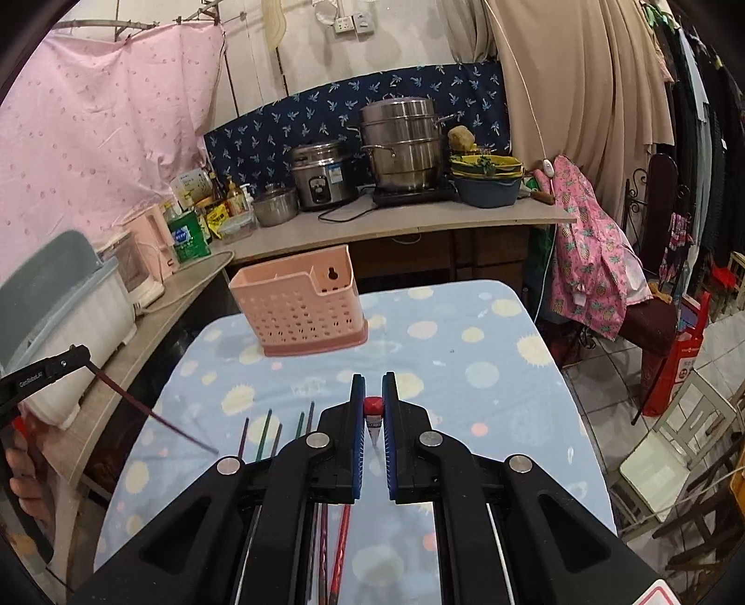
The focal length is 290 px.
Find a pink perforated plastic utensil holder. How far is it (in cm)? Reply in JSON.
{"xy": [301, 301], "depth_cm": 40.8}
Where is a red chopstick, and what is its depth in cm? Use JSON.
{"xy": [342, 532], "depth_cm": 22.7}
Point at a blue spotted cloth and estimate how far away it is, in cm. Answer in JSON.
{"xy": [464, 349], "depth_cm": 40.3}
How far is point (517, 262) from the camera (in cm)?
90.9
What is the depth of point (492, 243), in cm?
86.7
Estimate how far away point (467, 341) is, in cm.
41.6
